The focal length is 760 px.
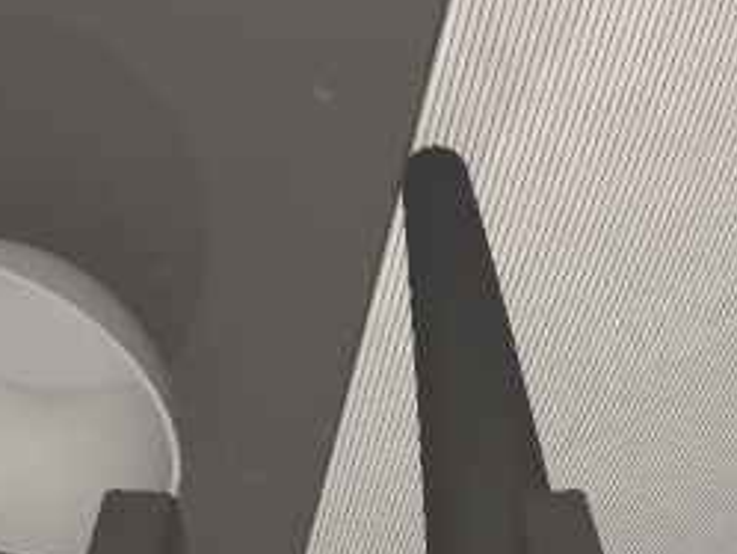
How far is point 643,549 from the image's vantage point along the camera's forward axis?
54.73 inches

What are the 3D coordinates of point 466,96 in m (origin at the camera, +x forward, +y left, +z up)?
(0.939, -0.123, 0.228)

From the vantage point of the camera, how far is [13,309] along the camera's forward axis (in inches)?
11.01

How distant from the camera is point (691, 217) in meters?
1.019

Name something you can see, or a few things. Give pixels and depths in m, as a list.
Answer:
- bowl (1, 392): 0.301 m

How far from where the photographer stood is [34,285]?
0.700ft

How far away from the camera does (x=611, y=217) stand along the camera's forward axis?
102.2 centimetres

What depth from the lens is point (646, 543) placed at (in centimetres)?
138.1

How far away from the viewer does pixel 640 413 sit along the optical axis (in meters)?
1.204

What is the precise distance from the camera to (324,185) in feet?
0.845
